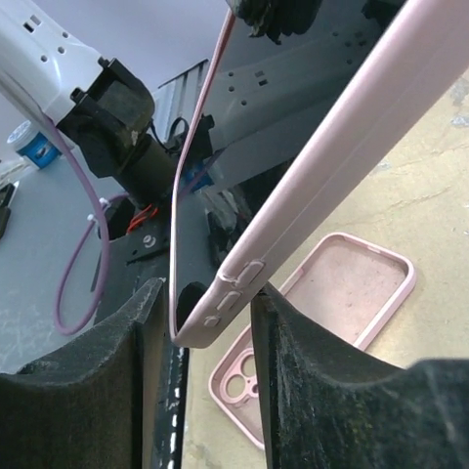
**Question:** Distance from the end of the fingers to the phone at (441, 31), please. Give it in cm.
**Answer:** 10.8

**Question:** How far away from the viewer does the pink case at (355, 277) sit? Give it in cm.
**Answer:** 29.5

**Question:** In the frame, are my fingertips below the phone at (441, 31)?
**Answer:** yes

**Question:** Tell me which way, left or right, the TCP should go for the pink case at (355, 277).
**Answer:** right

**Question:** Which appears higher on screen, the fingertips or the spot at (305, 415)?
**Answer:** the fingertips

